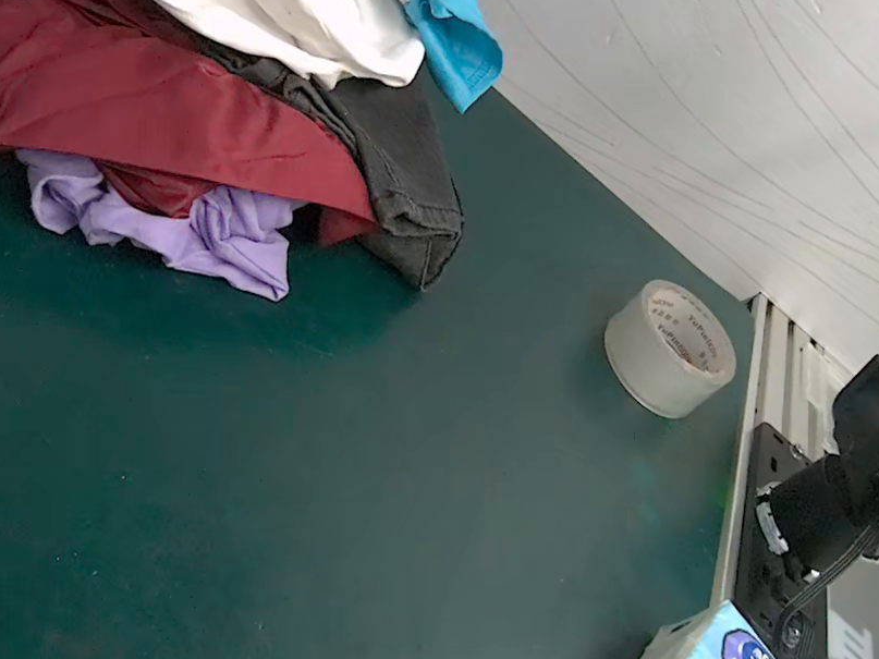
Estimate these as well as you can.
Suppose the tape roll gets nudged to the right in the picture; would it end up more centred?
[A] yes
[B] no
[B]
Counting pixel columns from the left edge, does the tape roll come after the middle column?
[A] no
[B] yes
[B]
